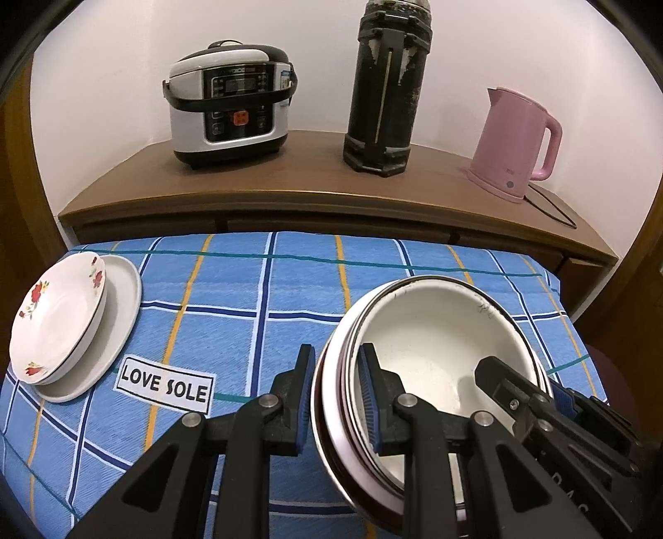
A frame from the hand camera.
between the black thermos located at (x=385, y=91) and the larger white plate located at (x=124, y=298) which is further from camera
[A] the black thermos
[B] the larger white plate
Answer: [A] the black thermos
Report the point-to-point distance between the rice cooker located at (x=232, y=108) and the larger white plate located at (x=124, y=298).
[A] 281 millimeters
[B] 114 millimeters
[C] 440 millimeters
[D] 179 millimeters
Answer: [A] 281 millimeters
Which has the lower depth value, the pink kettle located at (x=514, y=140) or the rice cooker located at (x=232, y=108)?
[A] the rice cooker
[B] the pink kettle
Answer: [A] the rice cooker
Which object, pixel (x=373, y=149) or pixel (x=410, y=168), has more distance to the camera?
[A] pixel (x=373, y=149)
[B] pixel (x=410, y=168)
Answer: [B] pixel (x=410, y=168)
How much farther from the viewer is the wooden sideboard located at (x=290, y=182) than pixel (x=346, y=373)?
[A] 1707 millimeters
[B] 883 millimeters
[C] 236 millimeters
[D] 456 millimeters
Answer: [C] 236 millimeters
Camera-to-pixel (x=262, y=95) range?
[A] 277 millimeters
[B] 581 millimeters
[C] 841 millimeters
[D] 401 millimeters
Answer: [A] 277 millimeters
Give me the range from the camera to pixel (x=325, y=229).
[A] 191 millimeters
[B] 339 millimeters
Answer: [B] 339 millimeters
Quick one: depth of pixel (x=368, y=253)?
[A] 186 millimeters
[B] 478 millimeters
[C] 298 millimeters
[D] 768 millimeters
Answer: [C] 298 millimeters
